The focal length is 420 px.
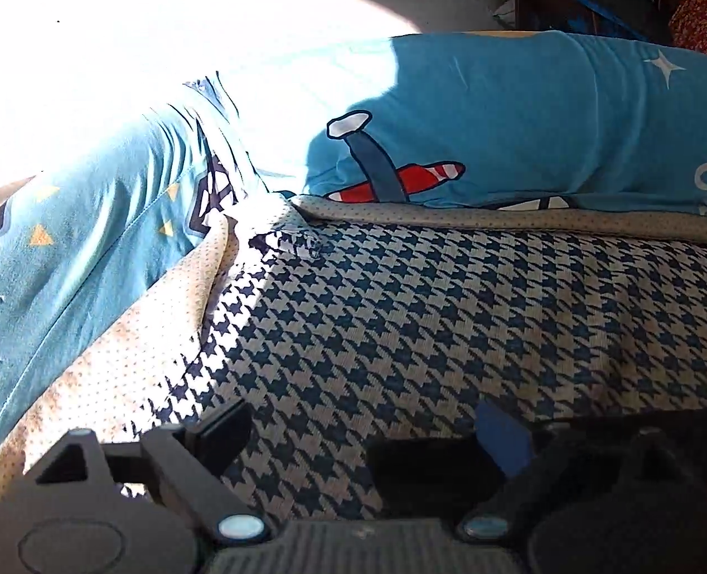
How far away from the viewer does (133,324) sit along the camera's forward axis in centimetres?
32.2

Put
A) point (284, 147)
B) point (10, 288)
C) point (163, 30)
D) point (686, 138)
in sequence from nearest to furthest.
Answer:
point (10, 288) → point (686, 138) → point (284, 147) → point (163, 30)

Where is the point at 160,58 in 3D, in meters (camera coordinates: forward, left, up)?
(0.516, 0.296, 0.353)

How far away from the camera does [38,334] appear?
0.25 metres

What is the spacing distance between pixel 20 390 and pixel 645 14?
4.848 ft

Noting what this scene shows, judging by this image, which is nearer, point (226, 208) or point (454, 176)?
point (454, 176)

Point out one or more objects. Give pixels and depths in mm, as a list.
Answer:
- white star (664, 66): 275 mm

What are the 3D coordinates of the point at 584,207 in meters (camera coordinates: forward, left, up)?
(0.342, -0.216, 0.077)

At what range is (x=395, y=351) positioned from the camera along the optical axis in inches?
10.90

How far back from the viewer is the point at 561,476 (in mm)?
70

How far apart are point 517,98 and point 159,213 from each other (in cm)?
36.4

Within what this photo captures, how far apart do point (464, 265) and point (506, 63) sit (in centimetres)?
20.3

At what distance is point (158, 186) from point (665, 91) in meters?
0.51

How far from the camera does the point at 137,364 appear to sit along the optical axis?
11.52 inches

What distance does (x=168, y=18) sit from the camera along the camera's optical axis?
1.635 feet

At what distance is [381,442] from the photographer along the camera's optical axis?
0.23 m

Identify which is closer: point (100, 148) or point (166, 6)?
point (100, 148)

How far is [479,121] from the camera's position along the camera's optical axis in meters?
0.37
